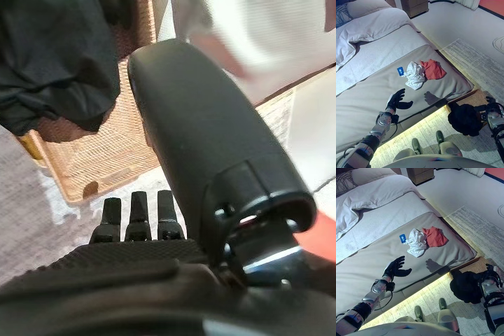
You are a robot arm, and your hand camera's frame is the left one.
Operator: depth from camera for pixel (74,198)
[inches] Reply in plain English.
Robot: Pixel (74,198) lies at roughly 19.4 inches from the camera.
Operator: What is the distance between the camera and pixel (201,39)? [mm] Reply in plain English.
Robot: The range from the camera to pixel (201,39) is 350 millimeters.
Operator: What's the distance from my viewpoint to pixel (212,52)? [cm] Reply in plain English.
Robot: The camera sees pixel (212,52) at a depth of 36.1 centimeters.
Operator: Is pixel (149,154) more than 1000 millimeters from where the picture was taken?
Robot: no
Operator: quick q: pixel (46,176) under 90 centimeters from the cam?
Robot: yes
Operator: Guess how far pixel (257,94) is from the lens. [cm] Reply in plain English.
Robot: Pixel (257,94) is at a depth of 43.4 centimeters.
